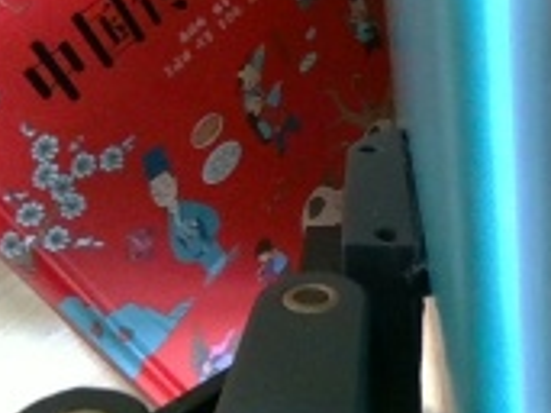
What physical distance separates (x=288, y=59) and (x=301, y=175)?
0.043m

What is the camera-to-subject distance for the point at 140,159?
0.211 m

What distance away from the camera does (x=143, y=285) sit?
22.0cm

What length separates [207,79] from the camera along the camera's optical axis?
0.725ft

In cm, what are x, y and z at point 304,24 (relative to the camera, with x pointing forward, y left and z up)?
(24.5, -1.1, 6.4)

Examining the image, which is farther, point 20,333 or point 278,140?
point 278,140

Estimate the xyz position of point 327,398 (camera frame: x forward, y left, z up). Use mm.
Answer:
(63, -5, -17)

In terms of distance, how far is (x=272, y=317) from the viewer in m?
0.076

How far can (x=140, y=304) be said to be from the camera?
0.723 feet

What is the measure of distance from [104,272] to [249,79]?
7.6 centimetres

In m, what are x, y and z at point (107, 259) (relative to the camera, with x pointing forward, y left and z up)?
(0.210, 0.047, -0.015)

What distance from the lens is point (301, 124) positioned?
253 millimetres

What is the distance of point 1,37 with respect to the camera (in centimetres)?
17.8

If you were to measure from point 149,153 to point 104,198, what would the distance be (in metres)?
0.019

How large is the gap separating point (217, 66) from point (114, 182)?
0.049 meters

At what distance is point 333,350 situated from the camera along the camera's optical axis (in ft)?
0.230

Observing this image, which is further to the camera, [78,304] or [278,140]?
[278,140]

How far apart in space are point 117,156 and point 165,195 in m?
0.021

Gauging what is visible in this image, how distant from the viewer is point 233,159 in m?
0.234

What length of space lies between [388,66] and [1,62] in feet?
0.499
